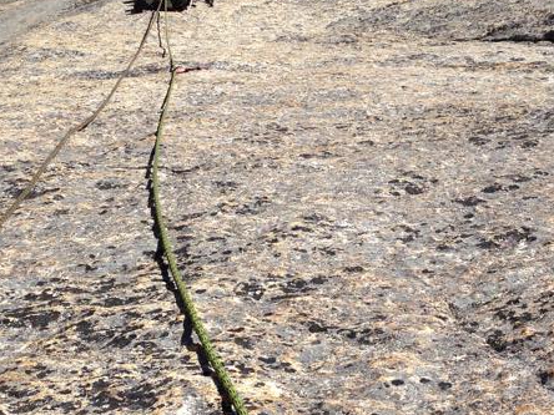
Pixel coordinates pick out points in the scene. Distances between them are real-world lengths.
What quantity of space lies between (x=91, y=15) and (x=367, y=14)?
291 centimetres

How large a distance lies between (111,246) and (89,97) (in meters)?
2.50

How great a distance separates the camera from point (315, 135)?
504cm

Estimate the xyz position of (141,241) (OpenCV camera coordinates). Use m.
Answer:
(-0.61, 0.15, 3.93)

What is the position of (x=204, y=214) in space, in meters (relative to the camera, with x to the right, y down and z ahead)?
(-0.35, 0.03, 4.16)

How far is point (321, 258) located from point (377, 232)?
1.16 ft

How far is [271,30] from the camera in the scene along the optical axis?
7.87 m

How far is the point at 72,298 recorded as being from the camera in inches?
138

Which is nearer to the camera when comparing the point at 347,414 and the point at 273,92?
the point at 347,414

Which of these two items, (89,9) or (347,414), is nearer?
(347,414)

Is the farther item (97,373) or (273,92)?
(273,92)

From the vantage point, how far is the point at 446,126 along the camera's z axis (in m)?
4.98

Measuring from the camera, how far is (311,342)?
309 cm

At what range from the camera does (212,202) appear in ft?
14.1

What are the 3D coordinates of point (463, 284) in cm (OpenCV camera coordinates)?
(74, 31, 342)

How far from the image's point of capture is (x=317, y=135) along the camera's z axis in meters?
5.04

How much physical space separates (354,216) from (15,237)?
158 centimetres

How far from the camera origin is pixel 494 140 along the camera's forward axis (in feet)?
15.5

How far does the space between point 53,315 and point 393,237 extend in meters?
1.47

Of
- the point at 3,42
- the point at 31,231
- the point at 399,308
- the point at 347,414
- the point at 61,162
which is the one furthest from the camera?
the point at 3,42

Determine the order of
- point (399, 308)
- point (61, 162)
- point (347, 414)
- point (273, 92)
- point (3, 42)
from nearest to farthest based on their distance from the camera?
1. point (347, 414)
2. point (399, 308)
3. point (61, 162)
4. point (273, 92)
5. point (3, 42)

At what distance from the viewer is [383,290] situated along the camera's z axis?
3390mm

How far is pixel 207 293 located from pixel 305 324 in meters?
0.45
